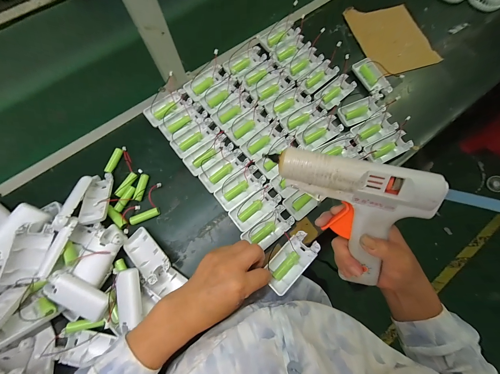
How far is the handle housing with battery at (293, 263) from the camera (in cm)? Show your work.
Edges: (315, 241), (273, 290)
True size ≈ 10.0 cm
Apparent size = sqrt((315 - 273)^2 + (290 - 241)^2) = 65 px
Focal length ≈ 220 px
Depth = focal length * true size / apparent size = 220 * 10.0 / 65 = 33.8 cm
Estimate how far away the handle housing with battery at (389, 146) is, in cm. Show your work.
Edges: (369, 160), (410, 140)
True size ≈ 9.1 cm
Apparent size = sqrt((410 - 369)^2 + (160 - 140)^2) = 46 px
Depth = focal length * true size / apparent size = 220 * 9.1 / 46 = 43.5 cm
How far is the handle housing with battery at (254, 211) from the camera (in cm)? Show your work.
Edges: (234, 224), (277, 193)
True size ≈ 9.8 cm
Apparent size = sqrt((277 - 234)^2 + (224 - 193)^2) = 53 px
Depth = focal length * true size / apparent size = 220 * 9.8 / 53 = 40.7 cm
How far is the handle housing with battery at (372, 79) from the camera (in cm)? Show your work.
Edges: (359, 61), (385, 95)
True size ≈ 9.4 cm
Apparent size = sqrt((385 - 359)^2 + (95 - 61)^2) = 43 px
Depth = focal length * true size / apparent size = 220 * 9.4 / 43 = 48.1 cm
